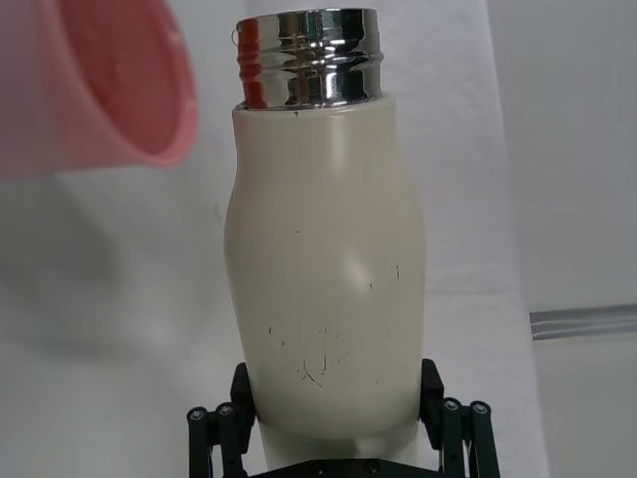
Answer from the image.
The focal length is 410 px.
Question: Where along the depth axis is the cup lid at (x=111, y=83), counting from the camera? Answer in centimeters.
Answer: 15 cm.

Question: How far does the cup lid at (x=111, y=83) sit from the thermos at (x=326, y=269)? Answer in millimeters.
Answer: 110 mm.

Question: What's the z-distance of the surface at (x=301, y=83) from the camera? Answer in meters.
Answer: 0.11 m.

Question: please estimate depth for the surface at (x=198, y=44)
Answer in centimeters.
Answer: 37 cm.

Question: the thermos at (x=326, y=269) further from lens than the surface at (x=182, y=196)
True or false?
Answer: False.

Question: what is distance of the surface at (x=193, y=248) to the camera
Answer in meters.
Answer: 0.31 m.

